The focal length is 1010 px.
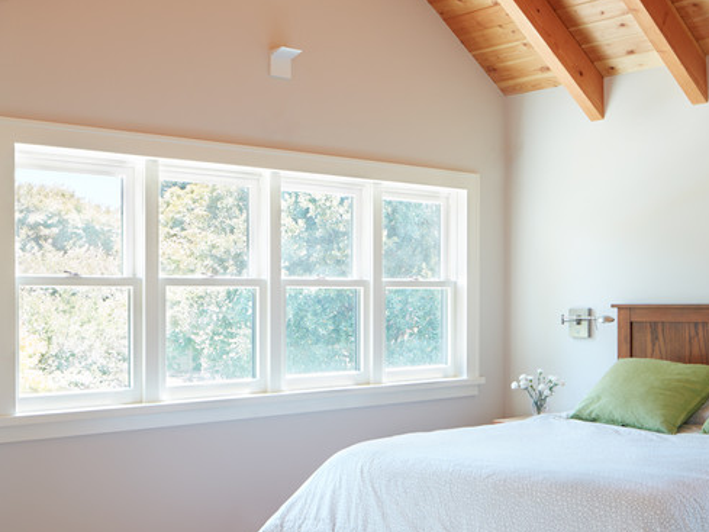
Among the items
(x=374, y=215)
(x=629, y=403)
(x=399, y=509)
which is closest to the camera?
(x=399, y=509)

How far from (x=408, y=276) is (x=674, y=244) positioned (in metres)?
1.32

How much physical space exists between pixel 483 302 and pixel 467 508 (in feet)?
8.43

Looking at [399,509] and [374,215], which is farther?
[374,215]

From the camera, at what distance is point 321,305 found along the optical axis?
4775 mm

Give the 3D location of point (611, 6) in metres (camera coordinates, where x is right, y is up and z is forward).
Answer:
(1.18, 1.19, 4.65)

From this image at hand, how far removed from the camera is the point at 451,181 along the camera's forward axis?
17.1 ft

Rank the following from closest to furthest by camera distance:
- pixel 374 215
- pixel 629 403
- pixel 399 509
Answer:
1. pixel 399 509
2. pixel 629 403
3. pixel 374 215

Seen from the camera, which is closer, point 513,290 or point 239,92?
point 239,92

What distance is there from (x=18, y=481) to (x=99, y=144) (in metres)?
1.30

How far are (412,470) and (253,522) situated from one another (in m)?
1.46

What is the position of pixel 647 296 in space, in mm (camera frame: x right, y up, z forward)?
(1430, -150, 4873)

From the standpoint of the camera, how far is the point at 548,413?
186 inches

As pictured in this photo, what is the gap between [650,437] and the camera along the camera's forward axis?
376 centimetres

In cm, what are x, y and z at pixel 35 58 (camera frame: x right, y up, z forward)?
(-117, 76, 377)

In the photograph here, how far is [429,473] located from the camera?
10.2 ft

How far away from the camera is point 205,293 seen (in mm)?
4344

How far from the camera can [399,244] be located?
16.8ft

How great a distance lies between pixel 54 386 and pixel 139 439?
404 millimetres

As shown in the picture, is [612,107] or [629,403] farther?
[612,107]

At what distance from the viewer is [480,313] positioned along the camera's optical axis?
538 cm

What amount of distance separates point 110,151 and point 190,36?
628mm

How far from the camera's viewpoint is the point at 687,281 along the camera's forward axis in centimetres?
471
